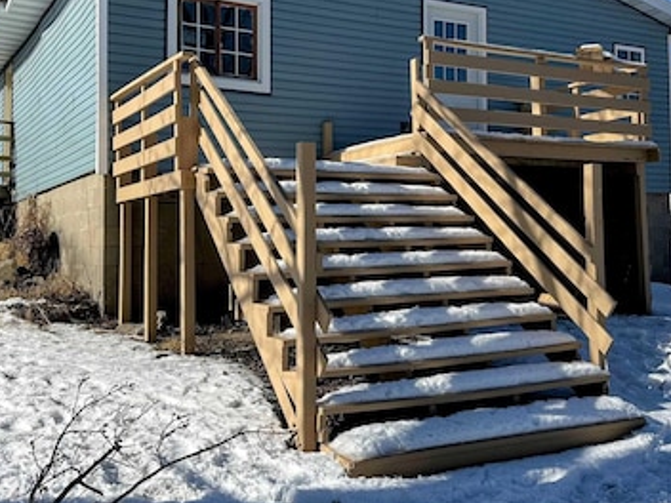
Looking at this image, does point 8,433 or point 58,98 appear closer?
point 8,433

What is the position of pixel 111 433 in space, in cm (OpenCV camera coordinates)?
(-122, 100, 462)

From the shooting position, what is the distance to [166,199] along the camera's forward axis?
854 cm

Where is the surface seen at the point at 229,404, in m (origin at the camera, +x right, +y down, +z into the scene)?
(-0.66, 0.97, 5.24)

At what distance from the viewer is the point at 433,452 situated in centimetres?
434

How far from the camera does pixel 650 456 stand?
447 cm

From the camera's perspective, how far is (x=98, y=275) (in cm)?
880

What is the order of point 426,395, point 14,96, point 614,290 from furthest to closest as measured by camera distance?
point 14,96
point 614,290
point 426,395

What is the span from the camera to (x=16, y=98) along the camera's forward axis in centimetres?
1427

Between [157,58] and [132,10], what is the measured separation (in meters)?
0.56

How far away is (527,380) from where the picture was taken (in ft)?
16.5

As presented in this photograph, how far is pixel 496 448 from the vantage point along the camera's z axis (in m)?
4.46

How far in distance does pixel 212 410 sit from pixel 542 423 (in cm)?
200

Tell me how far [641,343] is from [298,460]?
3806 millimetres

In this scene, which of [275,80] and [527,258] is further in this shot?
[275,80]

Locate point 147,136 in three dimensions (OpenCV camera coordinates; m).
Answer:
(-1.74, -1.09, 7.62)

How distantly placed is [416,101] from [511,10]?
4.79 metres

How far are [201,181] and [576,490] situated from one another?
4014 millimetres

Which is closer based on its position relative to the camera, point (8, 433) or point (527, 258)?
point (8, 433)

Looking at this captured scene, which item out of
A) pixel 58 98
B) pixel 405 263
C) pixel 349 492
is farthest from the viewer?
pixel 58 98

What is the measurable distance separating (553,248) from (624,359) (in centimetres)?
144

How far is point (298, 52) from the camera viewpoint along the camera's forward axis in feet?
32.2

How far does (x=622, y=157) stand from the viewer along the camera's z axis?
842 cm
